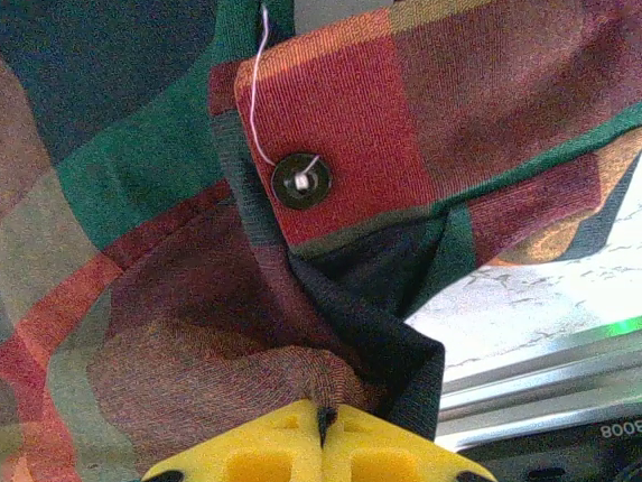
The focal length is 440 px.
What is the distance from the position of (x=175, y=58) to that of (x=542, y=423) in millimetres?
224

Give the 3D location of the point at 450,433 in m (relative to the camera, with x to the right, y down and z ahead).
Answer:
(0.069, 0.102, 0.230)

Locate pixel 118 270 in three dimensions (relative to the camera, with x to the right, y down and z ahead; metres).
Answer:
(-0.081, 0.012, 0.174)

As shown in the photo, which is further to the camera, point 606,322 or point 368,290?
point 606,322

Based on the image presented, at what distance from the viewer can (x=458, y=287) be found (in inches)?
7.19

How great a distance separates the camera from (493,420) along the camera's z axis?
0.220m

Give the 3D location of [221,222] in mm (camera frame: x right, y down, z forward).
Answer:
(-37, -7, 164)

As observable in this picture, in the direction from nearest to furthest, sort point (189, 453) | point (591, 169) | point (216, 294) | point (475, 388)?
point (189, 453) < point (591, 169) < point (216, 294) < point (475, 388)

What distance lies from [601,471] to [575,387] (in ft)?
0.124

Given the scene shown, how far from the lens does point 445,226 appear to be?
11.6cm

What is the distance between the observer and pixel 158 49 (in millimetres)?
152

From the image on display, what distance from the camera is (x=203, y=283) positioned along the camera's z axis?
154 mm

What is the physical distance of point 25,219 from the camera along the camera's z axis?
0.177m

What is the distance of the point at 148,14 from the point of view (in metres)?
0.148

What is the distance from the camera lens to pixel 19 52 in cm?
16.1

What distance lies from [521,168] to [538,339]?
0.104m

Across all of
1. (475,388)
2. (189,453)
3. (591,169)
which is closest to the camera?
(189,453)

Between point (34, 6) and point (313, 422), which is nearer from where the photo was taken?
point (313, 422)

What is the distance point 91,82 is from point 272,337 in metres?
0.112

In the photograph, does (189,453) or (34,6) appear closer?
(189,453)

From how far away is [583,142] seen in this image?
0.108 meters

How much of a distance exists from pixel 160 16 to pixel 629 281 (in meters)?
0.190

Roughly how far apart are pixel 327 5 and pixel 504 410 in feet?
0.653
